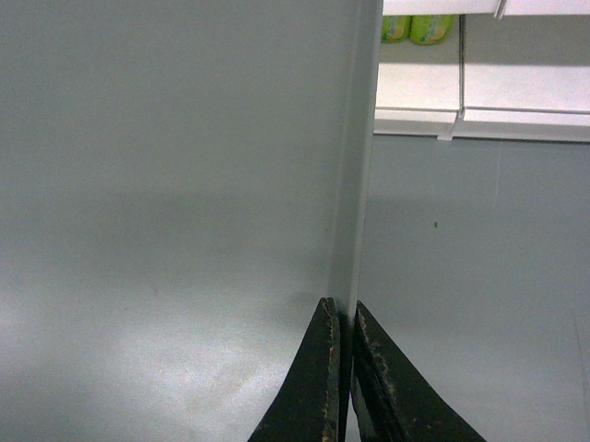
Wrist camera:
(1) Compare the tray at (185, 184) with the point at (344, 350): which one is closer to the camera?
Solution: point at (344, 350)
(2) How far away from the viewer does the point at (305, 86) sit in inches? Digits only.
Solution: 4.9
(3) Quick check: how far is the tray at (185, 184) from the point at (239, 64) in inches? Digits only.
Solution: 1.9
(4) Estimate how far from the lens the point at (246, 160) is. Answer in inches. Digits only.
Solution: 4.8
